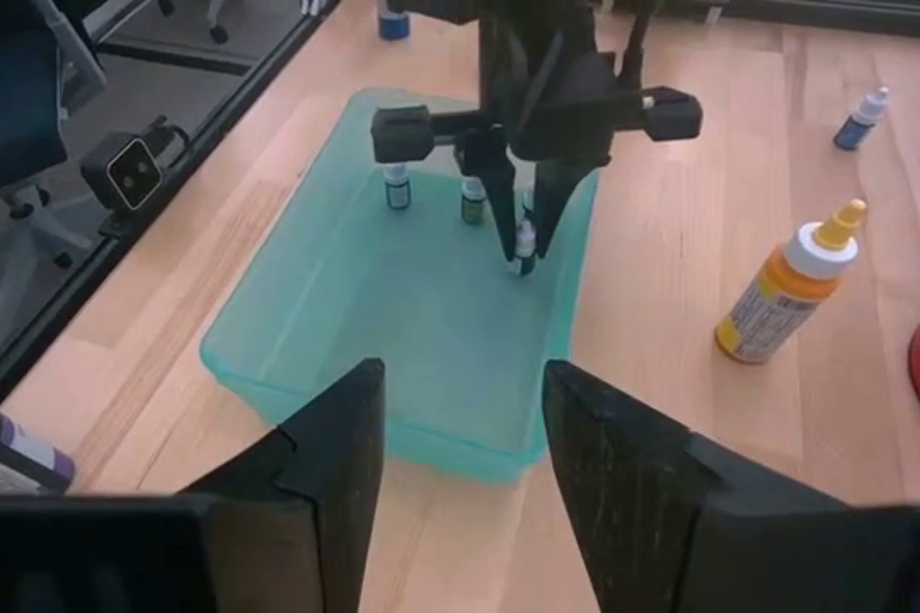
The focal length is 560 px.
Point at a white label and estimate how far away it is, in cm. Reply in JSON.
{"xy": [777, 314], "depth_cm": 30.0}
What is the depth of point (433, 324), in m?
0.369
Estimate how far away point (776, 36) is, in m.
0.557
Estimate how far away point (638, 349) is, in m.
0.351
